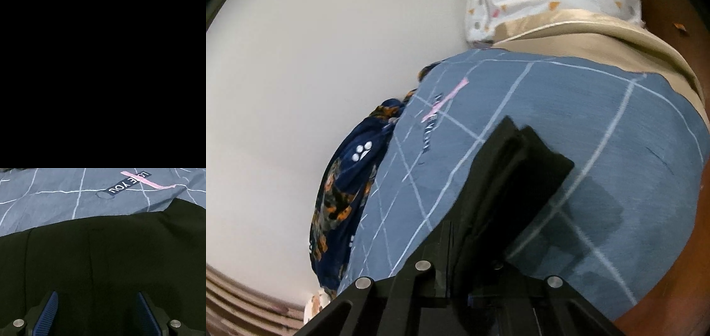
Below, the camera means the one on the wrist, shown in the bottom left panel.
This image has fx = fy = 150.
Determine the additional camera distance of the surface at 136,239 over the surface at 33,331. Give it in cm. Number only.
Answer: 10.3
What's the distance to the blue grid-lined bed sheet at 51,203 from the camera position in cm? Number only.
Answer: 25.3
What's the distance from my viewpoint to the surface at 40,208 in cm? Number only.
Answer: 24.4
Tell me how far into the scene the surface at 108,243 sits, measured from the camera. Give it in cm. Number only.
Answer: 15.8
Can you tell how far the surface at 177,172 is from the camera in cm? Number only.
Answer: 34.2
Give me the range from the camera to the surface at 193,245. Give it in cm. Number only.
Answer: 17.9
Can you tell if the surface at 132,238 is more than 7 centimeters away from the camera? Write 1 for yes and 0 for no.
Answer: 1
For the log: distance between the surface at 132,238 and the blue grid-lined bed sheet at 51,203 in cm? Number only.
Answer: 16.7
